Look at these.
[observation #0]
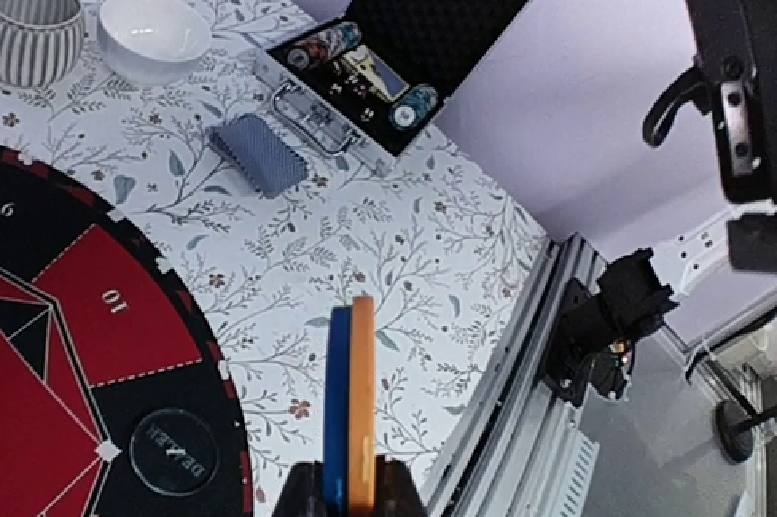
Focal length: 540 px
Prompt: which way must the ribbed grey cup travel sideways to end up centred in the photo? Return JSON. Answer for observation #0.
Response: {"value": "right"}

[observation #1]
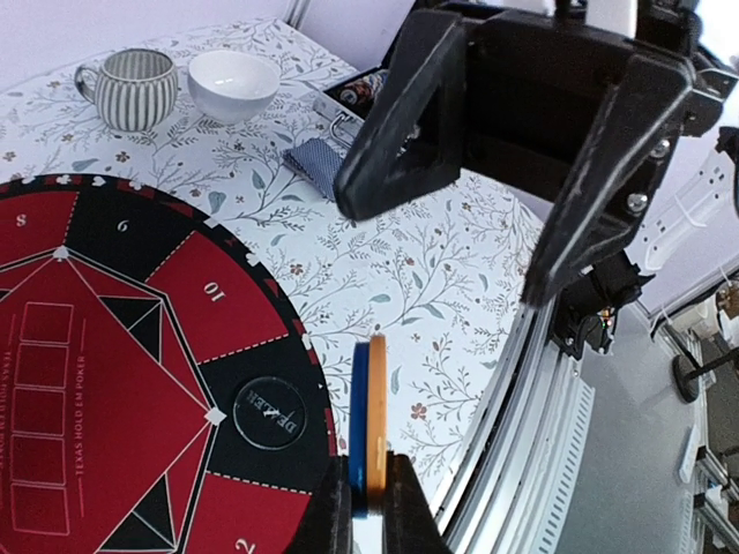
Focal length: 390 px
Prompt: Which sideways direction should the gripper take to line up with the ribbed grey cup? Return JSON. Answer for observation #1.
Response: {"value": "left"}

